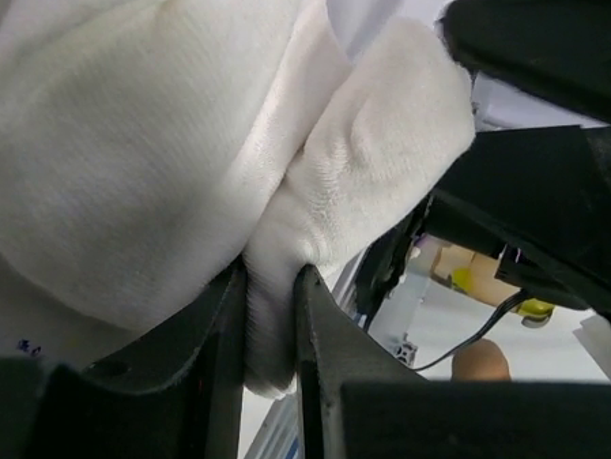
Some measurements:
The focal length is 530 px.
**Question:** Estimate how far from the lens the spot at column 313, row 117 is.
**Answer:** about 0.140 metres

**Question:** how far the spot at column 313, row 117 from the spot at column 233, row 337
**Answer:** about 0.063 metres

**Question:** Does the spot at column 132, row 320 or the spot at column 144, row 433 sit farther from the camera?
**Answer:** the spot at column 132, row 320

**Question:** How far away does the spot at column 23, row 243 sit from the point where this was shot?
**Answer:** about 0.080 metres

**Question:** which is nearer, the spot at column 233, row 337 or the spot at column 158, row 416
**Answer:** the spot at column 158, row 416

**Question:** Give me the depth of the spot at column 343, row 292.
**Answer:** about 0.302 metres

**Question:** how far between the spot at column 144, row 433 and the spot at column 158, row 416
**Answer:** about 0.002 metres

